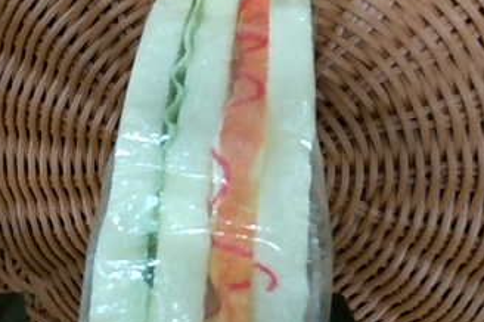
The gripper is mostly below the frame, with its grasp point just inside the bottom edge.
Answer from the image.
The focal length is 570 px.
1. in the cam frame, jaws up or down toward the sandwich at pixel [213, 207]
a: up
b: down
a: up
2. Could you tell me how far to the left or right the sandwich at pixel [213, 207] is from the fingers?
Right by 1 centimetre
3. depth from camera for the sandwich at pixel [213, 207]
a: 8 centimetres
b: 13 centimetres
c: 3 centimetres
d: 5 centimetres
b: 13 centimetres
